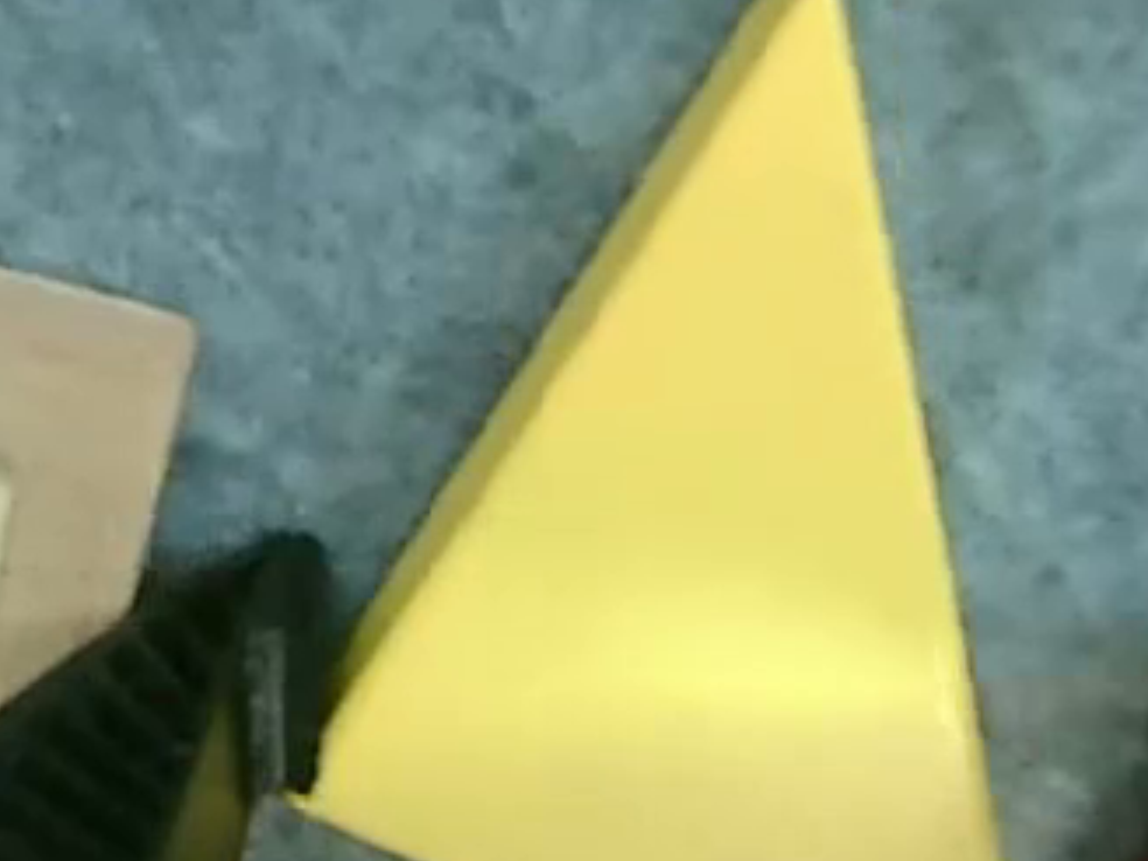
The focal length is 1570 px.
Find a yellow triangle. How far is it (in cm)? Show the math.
Pixel: (722, 537)
Endpoints: (353, 641), (939, 535)
Size in the image = √((939 − 353)² + (641 − 535)²) = 596 px
Actual size ≈ 4.0 cm
Depth = focal length × actual size / size in the image = 1570 × 4.0 / 596 = 10.5 cm
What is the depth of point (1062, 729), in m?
0.121
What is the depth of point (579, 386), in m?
0.100
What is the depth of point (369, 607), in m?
0.115
